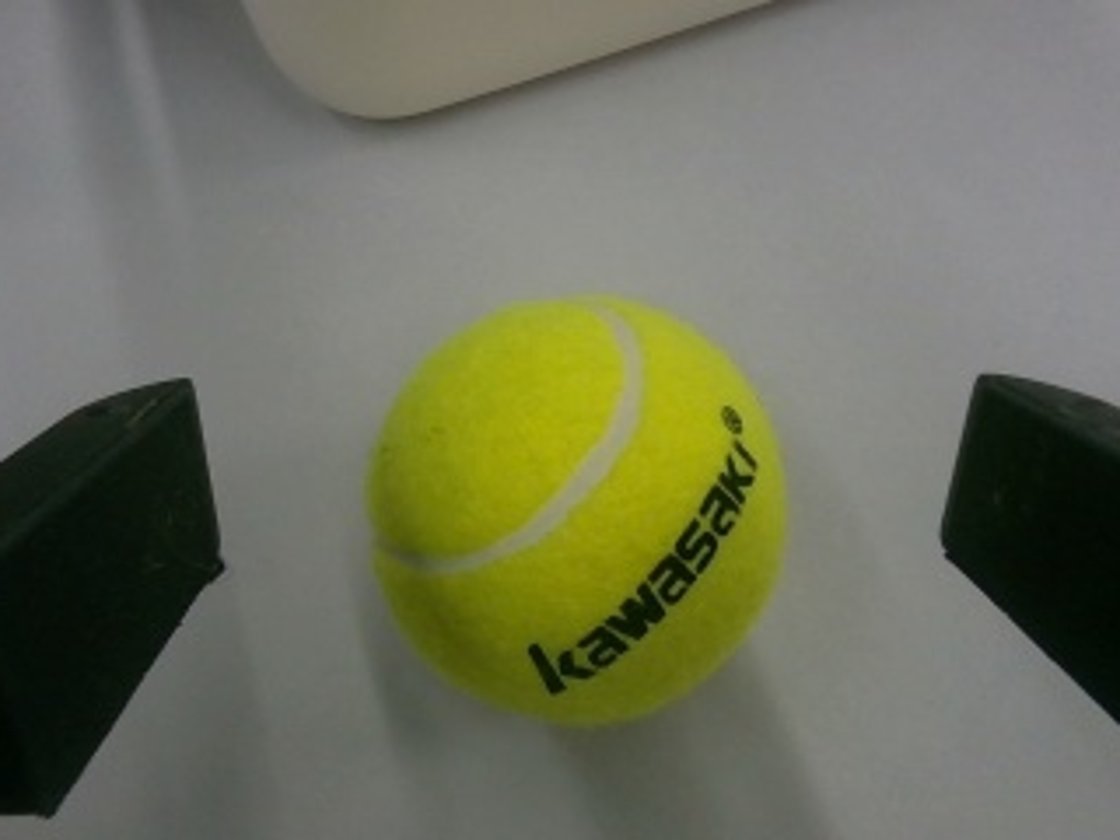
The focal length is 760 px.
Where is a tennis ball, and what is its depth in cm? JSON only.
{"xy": [579, 509], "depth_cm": 9.4}
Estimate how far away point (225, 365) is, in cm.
17.3
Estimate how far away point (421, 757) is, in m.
0.139
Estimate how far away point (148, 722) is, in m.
0.142
